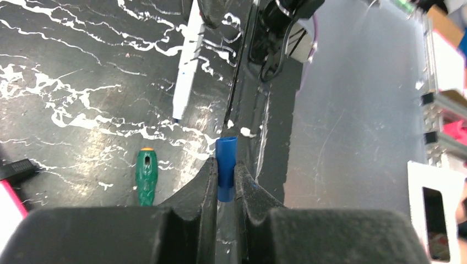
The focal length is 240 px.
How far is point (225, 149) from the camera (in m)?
0.135
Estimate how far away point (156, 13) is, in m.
0.373
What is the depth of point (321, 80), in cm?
48.3
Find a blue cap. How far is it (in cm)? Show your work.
Position in the image: (226, 143)
Opposite edges: (226, 137), (226, 202)
Span in pixels = 202 - 137 = 65 px
Actual span: about 3.6 cm
Depth = focal length * actual span / span in pixels = 240 * 3.6 / 65 = 13.3 cm
